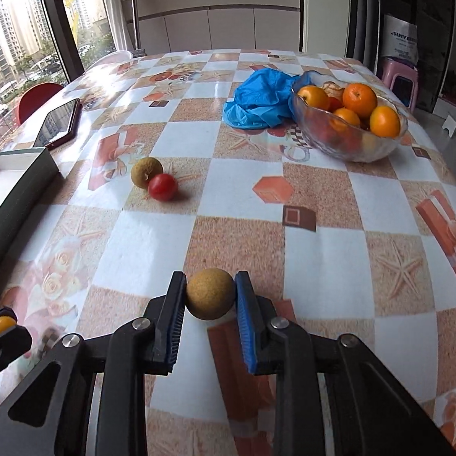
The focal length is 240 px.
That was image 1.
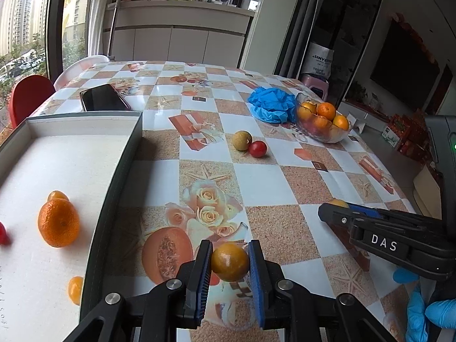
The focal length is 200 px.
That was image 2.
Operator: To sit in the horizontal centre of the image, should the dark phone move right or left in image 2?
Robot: Right.
